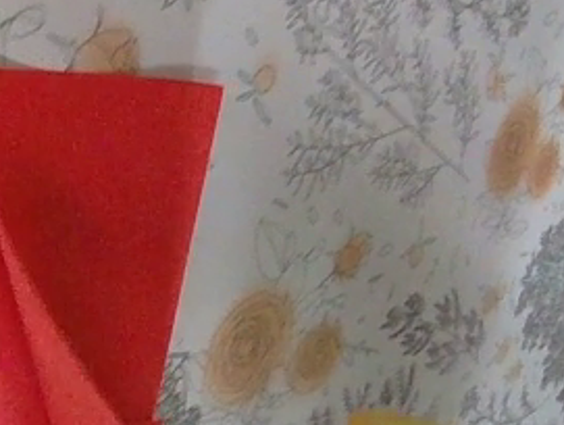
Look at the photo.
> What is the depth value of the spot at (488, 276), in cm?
Its depth is about 40.0 centimetres.
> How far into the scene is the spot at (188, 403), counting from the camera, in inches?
Around 9.9 inches.
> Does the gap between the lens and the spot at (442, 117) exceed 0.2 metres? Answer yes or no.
yes
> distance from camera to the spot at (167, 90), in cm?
Around 20.0 centimetres.
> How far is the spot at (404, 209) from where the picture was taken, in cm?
Its depth is about 31.8 centimetres.
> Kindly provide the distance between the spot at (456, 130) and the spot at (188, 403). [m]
Around 0.154 metres, point to point.
